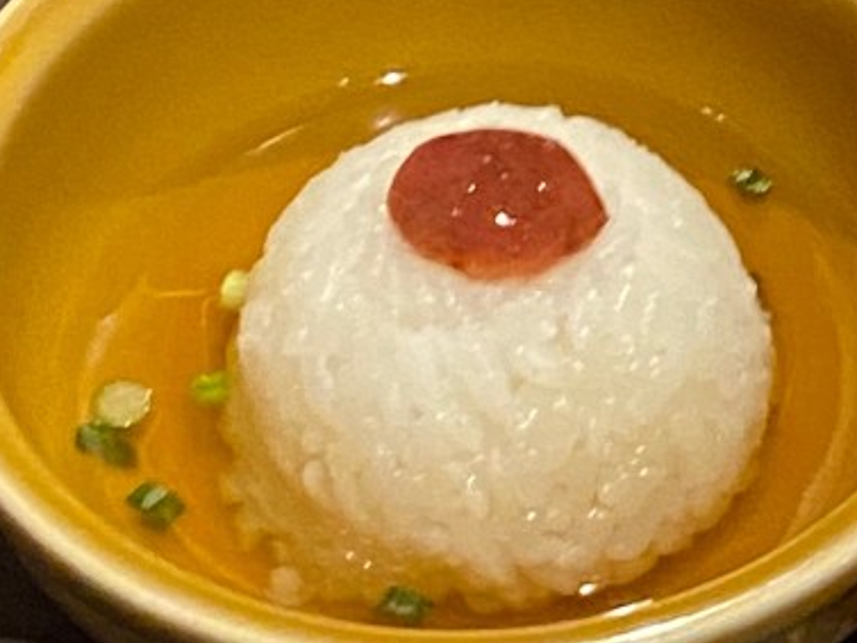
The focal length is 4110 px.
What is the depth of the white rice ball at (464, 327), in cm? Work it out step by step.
Opposite edges: (227, 364), (773, 364)
True size ≈ 6.3 cm
Size in pixels = 773 - 227 = 546 px
Depth = focal length * true size / size in pixels = 4110 * 6.3 / 546 = 47.4 cm
